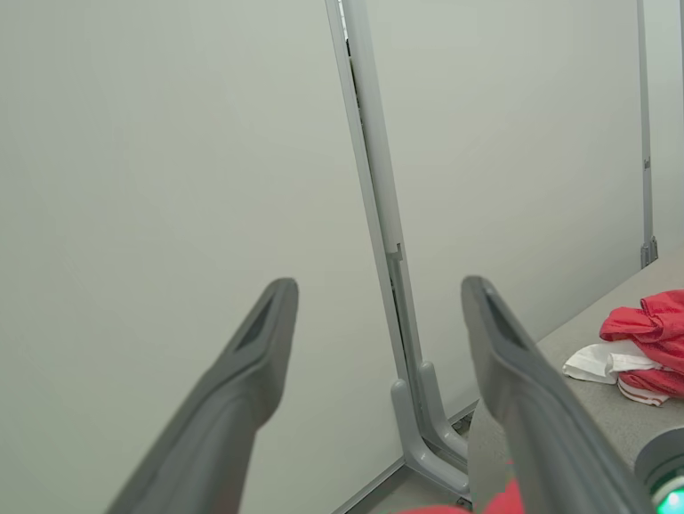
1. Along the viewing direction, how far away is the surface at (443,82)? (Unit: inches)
It's roughly 32.3in from the lens.
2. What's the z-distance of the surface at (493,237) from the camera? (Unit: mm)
The surface at (493,237) sits about 951mm away.
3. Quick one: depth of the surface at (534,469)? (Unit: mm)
Roughly 62mm.
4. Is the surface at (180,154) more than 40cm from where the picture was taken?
yes
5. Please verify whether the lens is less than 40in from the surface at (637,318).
yes
